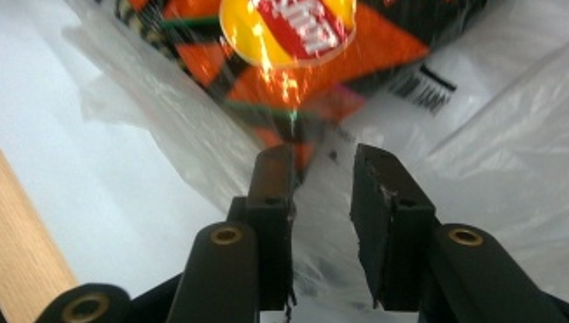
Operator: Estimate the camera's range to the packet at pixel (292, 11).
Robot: About 12.3 cm
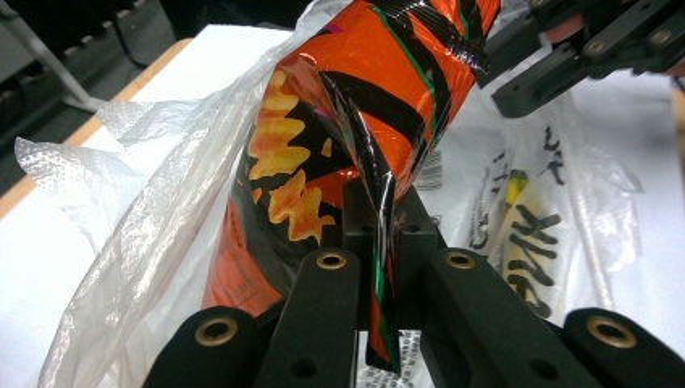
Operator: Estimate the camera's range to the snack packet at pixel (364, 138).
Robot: About 8.8 cm
